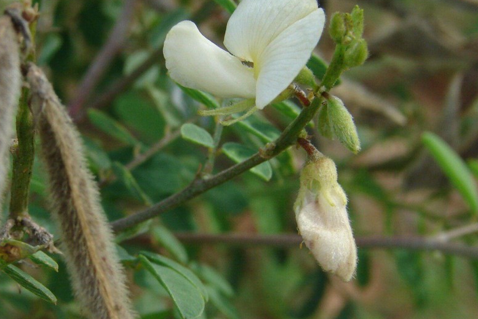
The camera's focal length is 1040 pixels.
Operator: What is the Euclidean distance between the hairy seed pod at (90, 245) and the thin twig at (226, 173) (inches)?
Robot: 0.7
Operator: Distance of the hairy seed pod at (90, 245) from the lens (inches)?
Robot: 4.6
